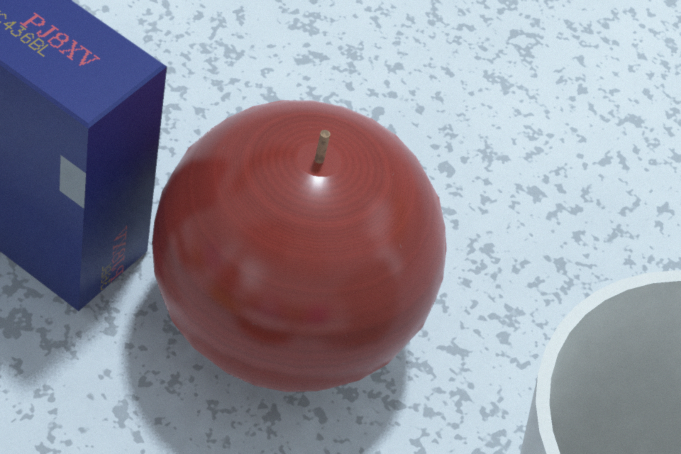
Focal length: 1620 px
Please compute the straight-line distance between the surface at [307, 157] and the surface at [170, 200]. In metres, please. Format: JSON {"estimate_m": 0.039}
Given the surface at [307, 157] and the surface at [157, 191], return the one farther from the camera. Format: JSON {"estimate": "surface at [157, 191]"}
Guess how far the surface at [380, 132] is from the lens. In metres, please. Format: JSON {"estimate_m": 0.429}
Ranking the surface at [170, 200] and the surface at [228, 0] by distance from the camera, which comes out farther? Format: JSON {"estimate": "surface at [228, 0]"}
Tell me the distance from the viewpoint to the surface at [316, 403]. In metres, please. Format: JSON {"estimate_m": 0.454}
how far apart the surface at [228, 0] and the surface at [7, 225]
In metres, please. Format: JSON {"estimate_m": 0.130}
